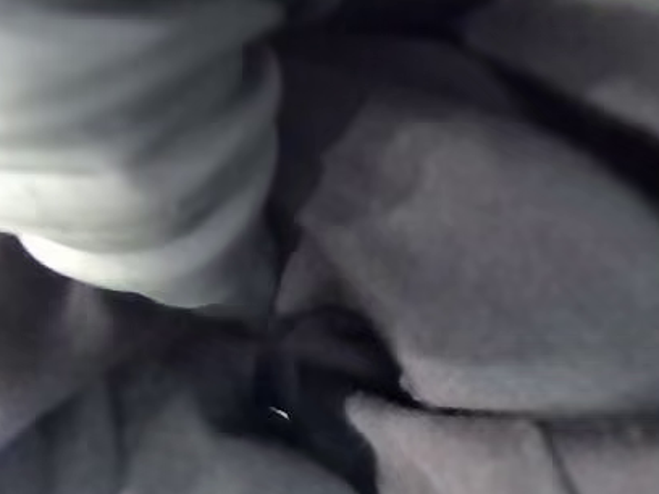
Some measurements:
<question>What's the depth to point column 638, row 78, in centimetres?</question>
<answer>6.6 centimetres or so.</answer>
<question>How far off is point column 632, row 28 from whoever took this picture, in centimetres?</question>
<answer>Depth: 6.9 centimetres.</answer>
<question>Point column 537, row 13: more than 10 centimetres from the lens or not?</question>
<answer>nope</answer>
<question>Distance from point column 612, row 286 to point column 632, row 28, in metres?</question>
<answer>Roughly 0.036 metres in a straight line.</answer>
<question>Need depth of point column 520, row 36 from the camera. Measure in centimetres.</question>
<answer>Its depth is about 7.6 centimetres.</answer>
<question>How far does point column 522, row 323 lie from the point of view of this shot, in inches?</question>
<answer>It's roughly 2.2 inches from the lens.</answer>
